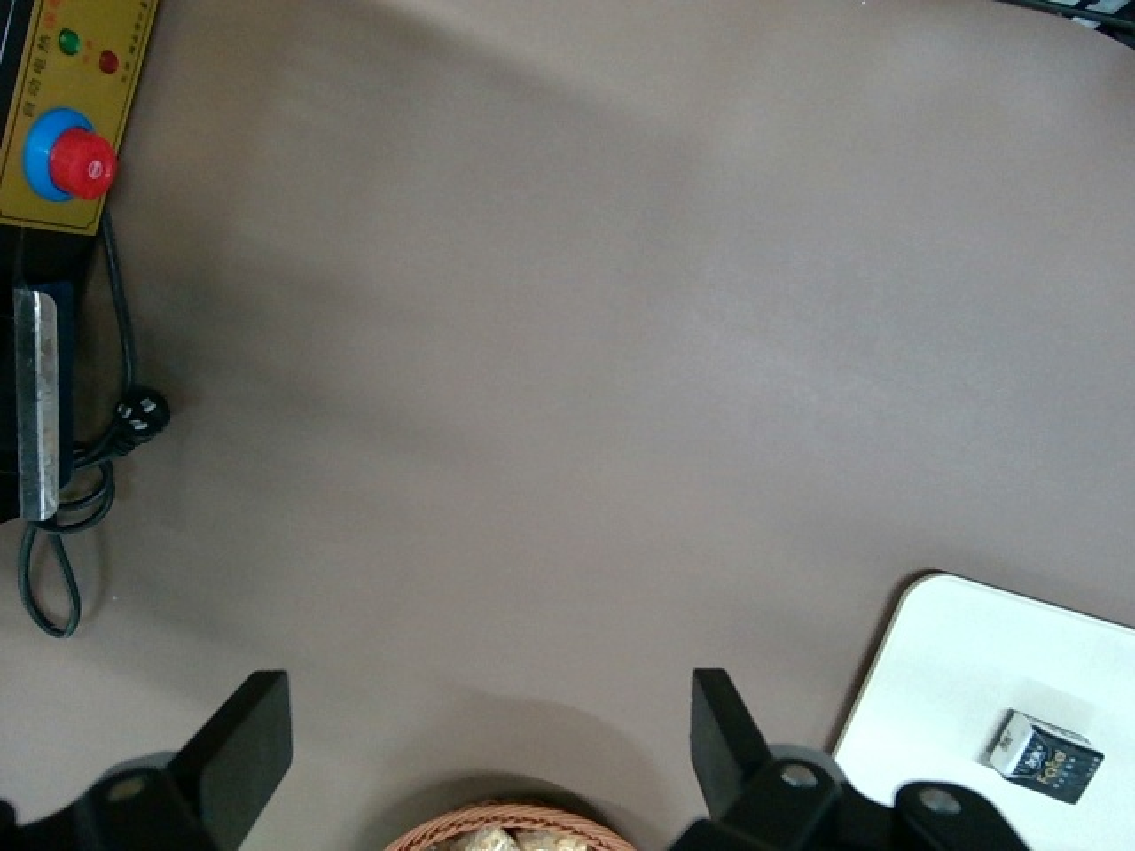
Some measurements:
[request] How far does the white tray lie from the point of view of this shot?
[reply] Approximately 53.4 centimetres
